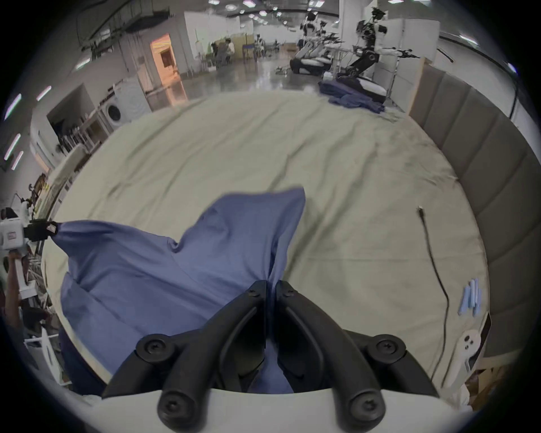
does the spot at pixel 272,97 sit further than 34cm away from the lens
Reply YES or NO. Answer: YES
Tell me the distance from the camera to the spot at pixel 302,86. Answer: 206.1cm
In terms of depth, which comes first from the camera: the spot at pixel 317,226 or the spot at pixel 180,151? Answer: the spot at pixel 317,226
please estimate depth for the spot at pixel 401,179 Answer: 29.3cm
